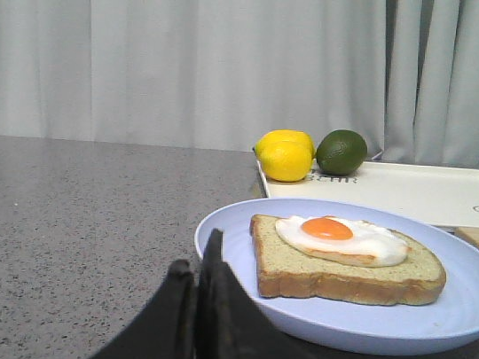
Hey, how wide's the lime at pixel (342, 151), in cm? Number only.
7.1
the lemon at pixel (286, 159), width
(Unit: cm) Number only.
7.1
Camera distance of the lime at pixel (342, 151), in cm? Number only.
62.0
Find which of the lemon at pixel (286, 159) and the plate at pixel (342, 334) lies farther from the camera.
lemon
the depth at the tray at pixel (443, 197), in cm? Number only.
57.5
